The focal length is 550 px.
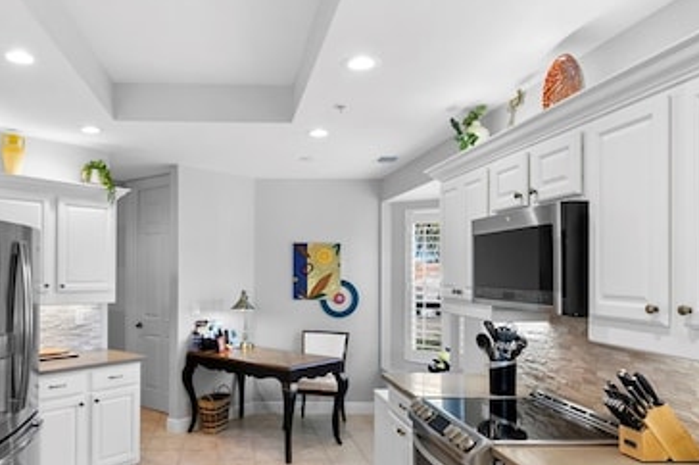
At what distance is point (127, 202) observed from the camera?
5488 mm

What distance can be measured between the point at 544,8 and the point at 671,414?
153 cm

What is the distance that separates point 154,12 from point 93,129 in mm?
1431

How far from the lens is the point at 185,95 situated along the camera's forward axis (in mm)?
3562

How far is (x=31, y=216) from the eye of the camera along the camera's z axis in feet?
11.8

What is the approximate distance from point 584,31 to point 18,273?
2.75 m

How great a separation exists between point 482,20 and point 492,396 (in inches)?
72.0

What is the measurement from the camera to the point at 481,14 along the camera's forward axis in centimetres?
230

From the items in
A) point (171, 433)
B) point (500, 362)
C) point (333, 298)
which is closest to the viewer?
point (500, 362)

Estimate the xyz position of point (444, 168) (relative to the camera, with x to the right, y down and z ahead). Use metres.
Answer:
(0.54, -0.38, 3.54)

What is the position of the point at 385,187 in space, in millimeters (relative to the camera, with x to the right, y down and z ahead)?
(323, -463, 5993)

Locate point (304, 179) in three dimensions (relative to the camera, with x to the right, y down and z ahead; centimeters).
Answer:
(-52, -56, 597)

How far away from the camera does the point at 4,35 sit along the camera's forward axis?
2.15 metres

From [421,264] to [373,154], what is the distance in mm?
1594

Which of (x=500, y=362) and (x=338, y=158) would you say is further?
(x=338, y=158)

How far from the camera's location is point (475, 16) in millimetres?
2317

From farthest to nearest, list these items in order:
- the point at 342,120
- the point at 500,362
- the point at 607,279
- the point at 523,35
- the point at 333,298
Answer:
the point at 333,298 → the point at 342,120 → the point at 500,362 → the point at 523,35 → the point at 607,279

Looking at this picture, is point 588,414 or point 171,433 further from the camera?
point 171,433

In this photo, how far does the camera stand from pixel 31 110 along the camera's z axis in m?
3.17

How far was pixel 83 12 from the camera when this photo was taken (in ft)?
8.20

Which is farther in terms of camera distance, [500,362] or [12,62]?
[500,362]

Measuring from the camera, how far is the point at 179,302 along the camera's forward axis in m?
4.94

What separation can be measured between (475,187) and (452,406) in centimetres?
120
